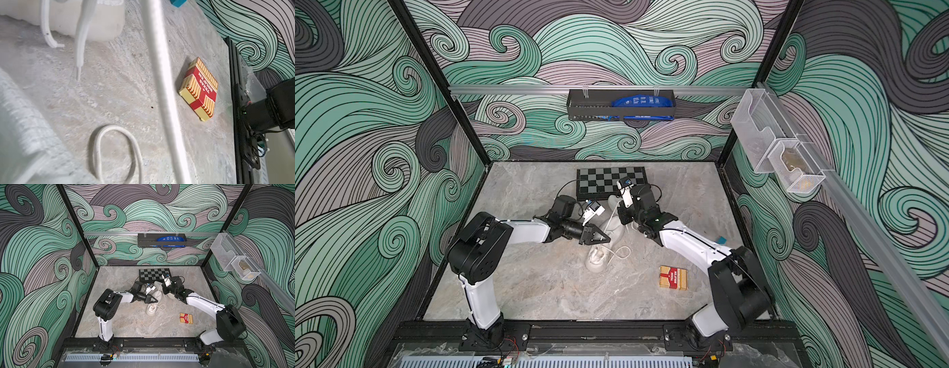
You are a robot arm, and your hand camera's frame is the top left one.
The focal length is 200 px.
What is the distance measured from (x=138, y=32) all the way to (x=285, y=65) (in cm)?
63.9

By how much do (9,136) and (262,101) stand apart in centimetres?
41.2

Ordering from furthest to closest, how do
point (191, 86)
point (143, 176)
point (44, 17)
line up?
point (191, 86), point (143, 176), point (44, 17)

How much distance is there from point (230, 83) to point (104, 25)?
39.0 cm

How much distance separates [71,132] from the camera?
0.579ft

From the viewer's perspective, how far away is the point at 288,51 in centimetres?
60.9

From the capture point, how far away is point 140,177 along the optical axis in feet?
0.655

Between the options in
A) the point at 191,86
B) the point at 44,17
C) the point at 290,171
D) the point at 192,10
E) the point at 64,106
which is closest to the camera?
the point at 44,17

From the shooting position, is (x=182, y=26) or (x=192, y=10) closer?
(x=182, y=26)

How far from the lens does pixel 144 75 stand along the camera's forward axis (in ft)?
0.864

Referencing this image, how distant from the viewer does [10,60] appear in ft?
0.557

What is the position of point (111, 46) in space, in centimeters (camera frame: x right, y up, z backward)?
(-3.9, 5.0, -24.4)

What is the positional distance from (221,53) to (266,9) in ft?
0.720

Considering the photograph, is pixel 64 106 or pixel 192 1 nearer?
pixel 64 106

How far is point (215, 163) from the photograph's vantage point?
0.955 feet

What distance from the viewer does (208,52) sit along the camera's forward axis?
0.450 metres

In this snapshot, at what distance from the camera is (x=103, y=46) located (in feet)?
0.777

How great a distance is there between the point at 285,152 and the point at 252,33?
0.396m

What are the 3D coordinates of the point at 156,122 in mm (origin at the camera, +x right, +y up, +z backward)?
(13, -35, -243)

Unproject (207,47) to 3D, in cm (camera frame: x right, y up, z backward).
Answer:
(14.8, 10.3, -46.0)

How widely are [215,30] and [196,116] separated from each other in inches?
13.58

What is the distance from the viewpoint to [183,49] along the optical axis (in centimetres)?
36.6

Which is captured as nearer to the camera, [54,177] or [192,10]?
[54,177]
